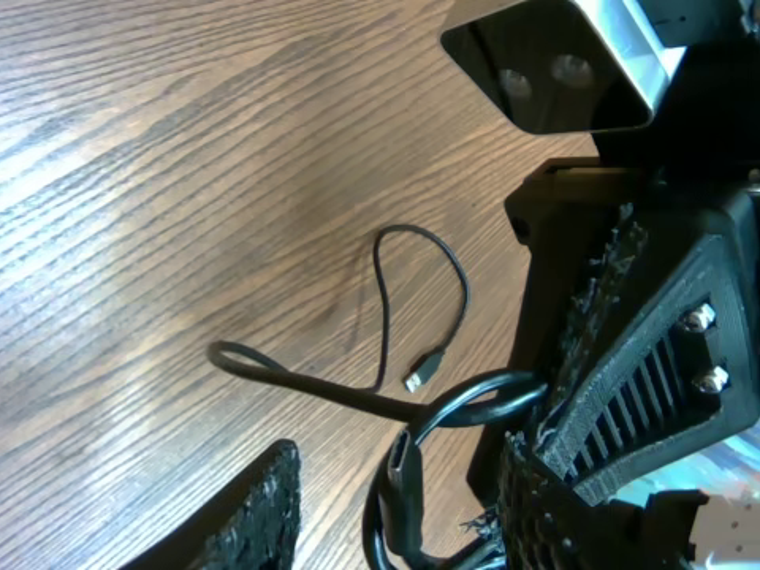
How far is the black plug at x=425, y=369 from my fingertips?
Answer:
~33.0 cm.
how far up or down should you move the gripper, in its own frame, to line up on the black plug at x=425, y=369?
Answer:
Down: 17.6 cm.
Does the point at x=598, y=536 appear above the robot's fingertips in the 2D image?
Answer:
No.
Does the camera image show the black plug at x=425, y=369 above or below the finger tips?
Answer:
Above.
